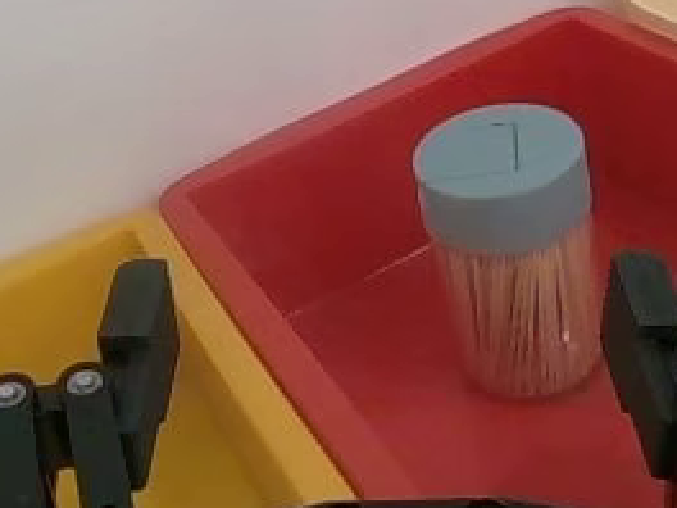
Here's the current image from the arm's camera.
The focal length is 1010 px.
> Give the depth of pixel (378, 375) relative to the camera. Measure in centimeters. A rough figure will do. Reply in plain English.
From the viewpoint of this photo, pixel (378, 375) is 35 cm away.
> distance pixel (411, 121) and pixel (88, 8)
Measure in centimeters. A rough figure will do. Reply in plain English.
The segment joining pixel (411, 121) and pixel (88, 8) has a length of 13 cm.
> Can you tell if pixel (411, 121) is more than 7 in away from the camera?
yes
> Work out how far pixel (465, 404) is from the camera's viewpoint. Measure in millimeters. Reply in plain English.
Pixel (465, 404) lies at roughly 336 mm from the camera.
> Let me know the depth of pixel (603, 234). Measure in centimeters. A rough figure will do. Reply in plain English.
Pixel (603, 234) is at a depth of 38 cm.
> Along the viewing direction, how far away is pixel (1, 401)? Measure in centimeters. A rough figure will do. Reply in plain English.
The camera sees pixel (1, 401) at a depth of 15 cm.
